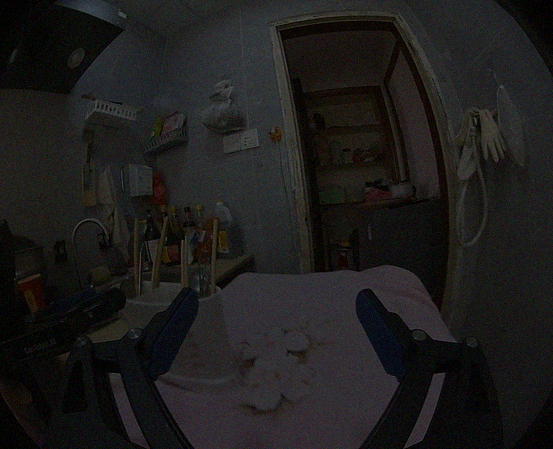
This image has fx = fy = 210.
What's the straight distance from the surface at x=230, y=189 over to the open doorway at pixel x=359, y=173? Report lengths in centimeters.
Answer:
About 155.5 cm.
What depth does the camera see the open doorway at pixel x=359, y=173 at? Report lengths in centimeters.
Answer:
About 199.1 cm.
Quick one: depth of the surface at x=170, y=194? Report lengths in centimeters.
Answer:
About 104.5 cm.
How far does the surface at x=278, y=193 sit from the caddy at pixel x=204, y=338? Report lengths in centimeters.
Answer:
About 74.6 cm.
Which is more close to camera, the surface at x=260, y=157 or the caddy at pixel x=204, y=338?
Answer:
The caddy at pixel x=204, y=338.
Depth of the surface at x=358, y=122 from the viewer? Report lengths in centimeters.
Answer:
About 190.2 cm.
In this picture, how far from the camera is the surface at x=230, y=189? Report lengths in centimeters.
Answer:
About 93.6 cm.
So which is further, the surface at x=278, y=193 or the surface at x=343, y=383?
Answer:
The surface at x=278, y=193.
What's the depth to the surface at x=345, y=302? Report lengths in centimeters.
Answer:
About 39.0 cm.
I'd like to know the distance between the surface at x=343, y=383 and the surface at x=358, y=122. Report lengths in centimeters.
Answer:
About 230.3 cm.
